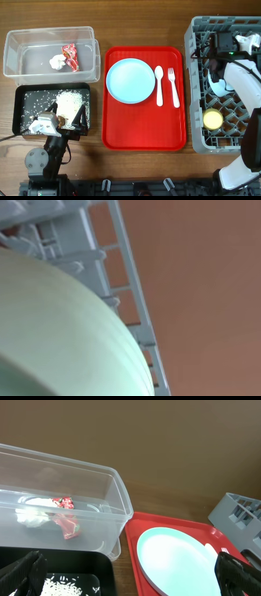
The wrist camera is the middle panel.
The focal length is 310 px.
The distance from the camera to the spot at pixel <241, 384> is 0.495 m.
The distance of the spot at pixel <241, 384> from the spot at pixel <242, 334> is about 0.095 m.
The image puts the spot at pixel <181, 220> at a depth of 0.425 m.
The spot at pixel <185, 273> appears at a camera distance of 0.452 m.
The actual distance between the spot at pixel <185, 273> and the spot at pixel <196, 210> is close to 0.091 m.
